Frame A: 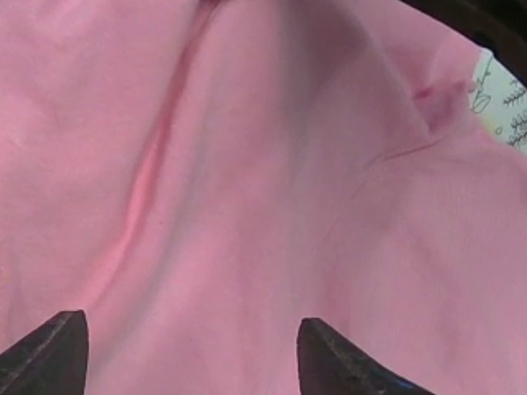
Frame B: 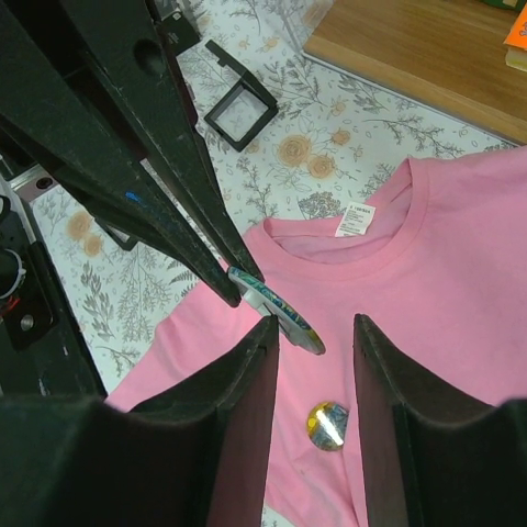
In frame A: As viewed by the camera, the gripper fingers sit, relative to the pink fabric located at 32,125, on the right.
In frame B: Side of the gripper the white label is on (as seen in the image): right
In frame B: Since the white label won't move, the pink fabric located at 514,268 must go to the left in the image to meet it.
